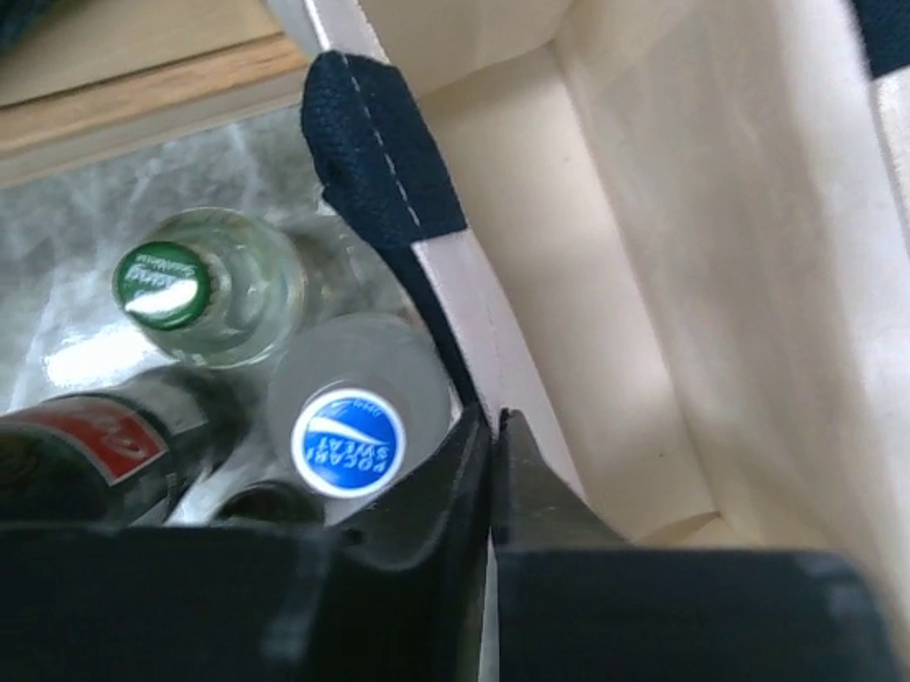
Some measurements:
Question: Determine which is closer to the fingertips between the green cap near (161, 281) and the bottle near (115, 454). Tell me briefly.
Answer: Looks like the green cap.

